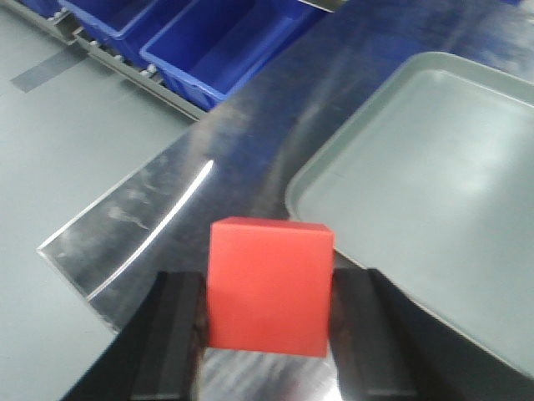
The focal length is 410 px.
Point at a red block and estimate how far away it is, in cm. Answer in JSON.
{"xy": [269, 273], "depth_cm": 10.5}
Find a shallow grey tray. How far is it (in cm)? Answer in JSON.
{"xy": [421, 184], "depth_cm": 34.0}
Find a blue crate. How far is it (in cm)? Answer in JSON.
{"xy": [218, 42], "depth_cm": 124.7}
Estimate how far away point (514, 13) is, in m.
0.47
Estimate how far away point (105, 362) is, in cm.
8.1
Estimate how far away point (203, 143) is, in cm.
40.4
